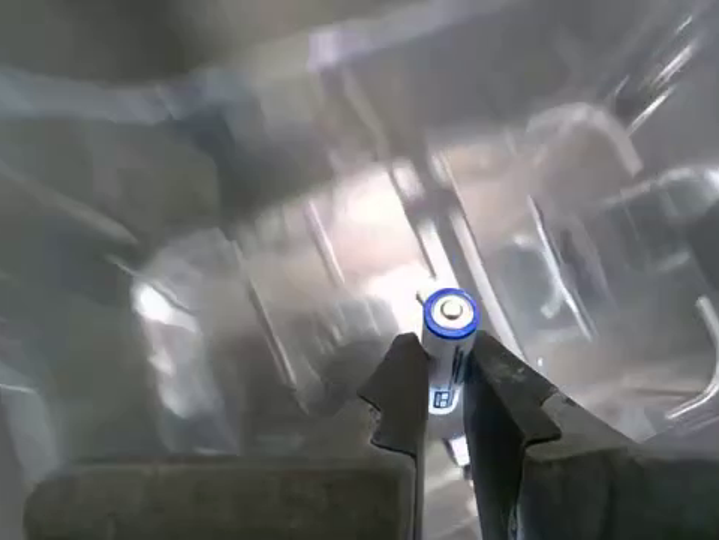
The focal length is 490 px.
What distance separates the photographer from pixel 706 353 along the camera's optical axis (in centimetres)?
19.8

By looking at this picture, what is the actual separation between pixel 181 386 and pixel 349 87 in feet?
0.49

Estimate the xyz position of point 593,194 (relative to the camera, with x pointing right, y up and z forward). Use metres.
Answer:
(0.105, 0.034, 0.213)

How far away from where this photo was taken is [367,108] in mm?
224

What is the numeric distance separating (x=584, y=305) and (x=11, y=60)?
0.918ft

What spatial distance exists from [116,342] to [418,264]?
129mm

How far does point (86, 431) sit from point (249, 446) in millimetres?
65

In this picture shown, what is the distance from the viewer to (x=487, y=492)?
0.08 m

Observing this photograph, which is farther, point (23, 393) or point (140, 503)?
point (23, 393)

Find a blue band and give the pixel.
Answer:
[450, 333]

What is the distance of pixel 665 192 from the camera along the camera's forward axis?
0.699ft

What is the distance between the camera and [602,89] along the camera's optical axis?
0.23 m

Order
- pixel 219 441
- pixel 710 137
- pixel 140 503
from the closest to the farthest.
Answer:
pixel 140 503, pixel 219 441, pixel 710 137

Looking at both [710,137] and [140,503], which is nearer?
[140,503]

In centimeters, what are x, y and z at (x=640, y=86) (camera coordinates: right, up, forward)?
(13.5, 8.8, 22.6)

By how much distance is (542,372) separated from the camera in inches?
7.75

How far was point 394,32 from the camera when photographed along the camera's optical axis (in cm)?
23.2

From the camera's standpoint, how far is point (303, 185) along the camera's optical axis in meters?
0.22
